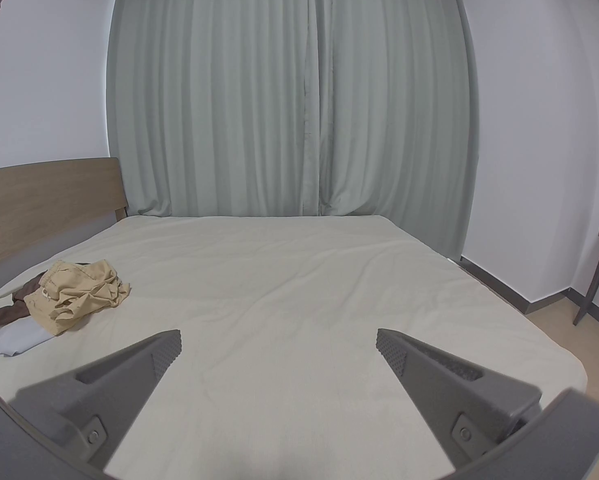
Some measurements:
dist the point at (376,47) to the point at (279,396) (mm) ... 1790
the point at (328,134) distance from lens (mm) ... 1281
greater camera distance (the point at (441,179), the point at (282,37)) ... point at (441,179)
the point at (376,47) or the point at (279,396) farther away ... point at (376,47)
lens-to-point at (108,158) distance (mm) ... 1078
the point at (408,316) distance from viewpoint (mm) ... 515
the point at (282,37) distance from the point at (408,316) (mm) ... 1626
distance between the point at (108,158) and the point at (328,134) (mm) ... 1560
